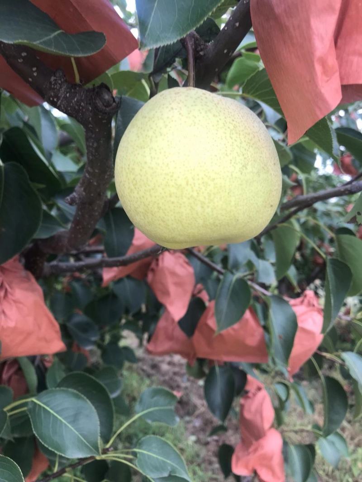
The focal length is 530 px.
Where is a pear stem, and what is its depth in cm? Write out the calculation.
Position in the image: (190, 59)
Opposite edges: (189, 34), (192, 86)
Size in the image = √((192 − 189)² + (86 − 34)²) = 52 px
Real size ≈ 3.2 cm
Distance from the camera = focal length × real size ÷ size in the image = 530 × 3.2 ÷ 52 = 32.6 cm
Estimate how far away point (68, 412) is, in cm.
44.0
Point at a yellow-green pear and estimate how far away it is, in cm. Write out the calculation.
Position in the image: (197, 170)
Opposite edges: (123, 135), (275, 208)
Size in the image = √((275 − 123)² + (208 − 135)²) = 169 px
Real size ≈ 9.6 cm
Distance from the camera = focal length × real size ÷ size in the image = 530 × 9.6 ÷ 169 = 30.1 cm
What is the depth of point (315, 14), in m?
0.268
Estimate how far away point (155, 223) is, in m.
0.304
